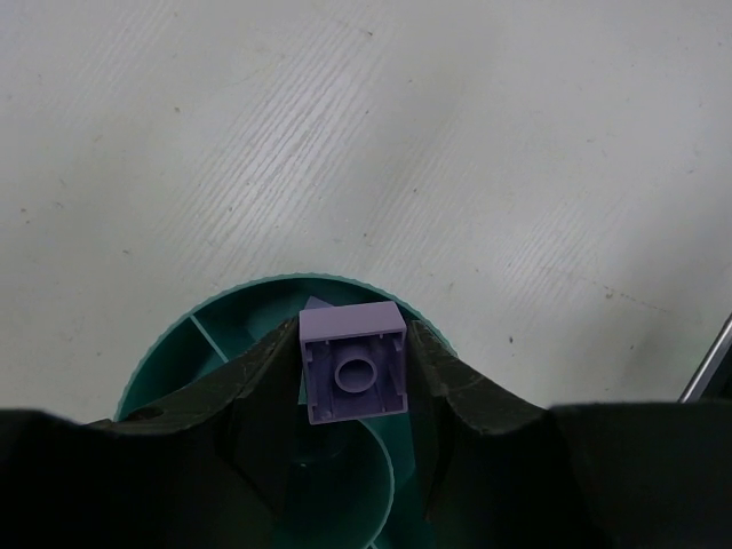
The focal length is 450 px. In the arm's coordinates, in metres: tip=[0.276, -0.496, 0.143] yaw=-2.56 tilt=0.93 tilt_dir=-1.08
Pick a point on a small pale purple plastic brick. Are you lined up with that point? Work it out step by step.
Small pale purple plastic brick: at (351, 343)
Where the gripper would land if lowered straight down: (351, 329)
Offset right in the image ≈ -0.001 m
Offset up in the image ≈ -0.003 m
Image right, in the arm's axes = (cos(yaw), sin(yaw)) = (cos(-2.56), sin(-2.56)) = (-0.836, -0.549)
Image up, in the arm's axes = (-sin(yaw), cos(yaw)) = (0.549, -0.836)
Move = offset right × image right + offset up × image up = -0.001 × (-0.836, -0.549) + (-0.003) × (0.549, -0.836) = (-0.001, 0.003) m
Target = tip + move = (0.276, -0.496) + (-0.001, 0.003) = (0.275, -0.493) m
Distance to move = √((-0.001)² + 0.003²) = 0.003 m
Lined up (within 0.02 m)? 0.003 < 0.02, so yes
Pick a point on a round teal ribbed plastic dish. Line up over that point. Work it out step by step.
Round teal ribbed plastic dish: at (351, 486)
Where the gripper would land if lowered straight down: (351, 329)
Offset right in the image ≈ 0.005 m
Offset up in the image ≈ -0.075 m
Image right, in the arm's axes = (cos(yaw), sin(yaw)) = (cos(-2.56), sin(-2.56)) = (-0.836, -0.549)
Image up, in the arm's axes = (-sin(yaw), cos(yaw)) = (0.549, -0.836)
Move = offset right × image right + offset up × image up = 0.005 × (-0.836, -0.549) + (-0.075) × (0.549, -0.836) = (-0.045, 0.060) m
Target = tip + move = (0.276, -0.496) + (-0.045, 0.060) = (0.231, -0.436) m
Distance to move = √((-0.045)² + 0.060²) = 0.075 m
Lined up already (within 0.02 m)? 0.075 ≥ 0.02, so no
